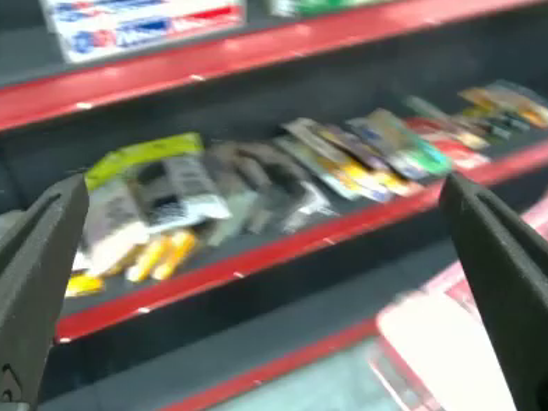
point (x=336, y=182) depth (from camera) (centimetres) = 96.6
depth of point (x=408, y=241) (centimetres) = 133.9
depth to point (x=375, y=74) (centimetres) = 109.1
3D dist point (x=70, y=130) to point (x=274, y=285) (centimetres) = 65.9
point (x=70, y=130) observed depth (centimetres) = 82.5
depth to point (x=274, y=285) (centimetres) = 123.1
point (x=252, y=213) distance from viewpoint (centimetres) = 87.2
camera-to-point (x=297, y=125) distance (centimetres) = 104.9
